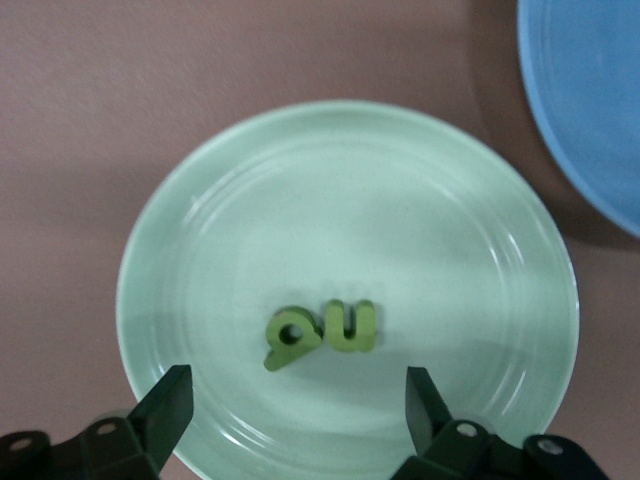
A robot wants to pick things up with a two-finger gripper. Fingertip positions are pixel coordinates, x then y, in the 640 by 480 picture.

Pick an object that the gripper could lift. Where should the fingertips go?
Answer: [[242, 347], [398, 316]]

